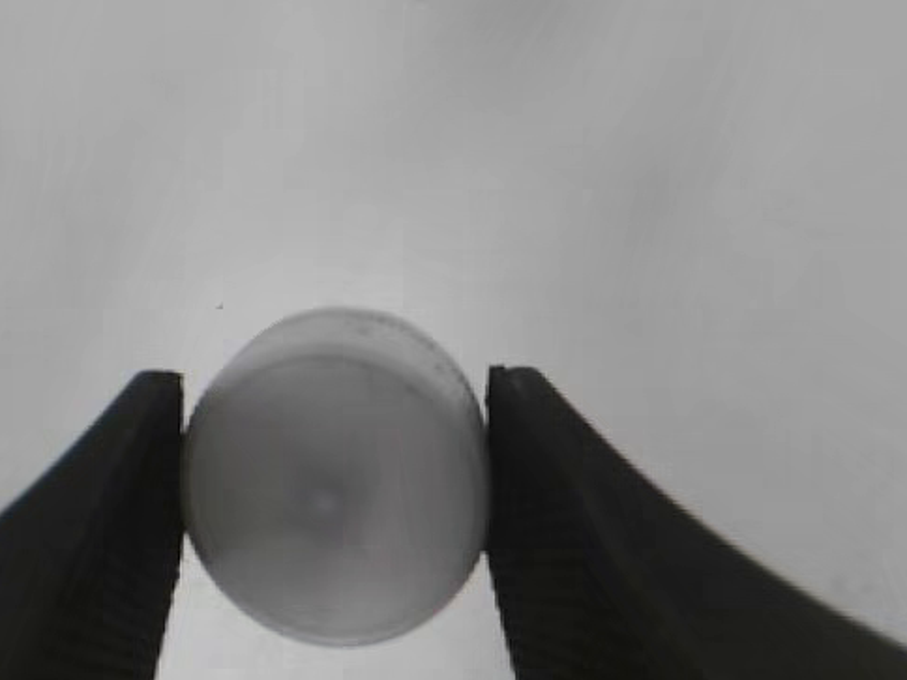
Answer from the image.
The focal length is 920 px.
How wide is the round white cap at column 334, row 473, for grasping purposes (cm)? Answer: 3.6 cm
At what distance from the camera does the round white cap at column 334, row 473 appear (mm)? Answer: 104 mm
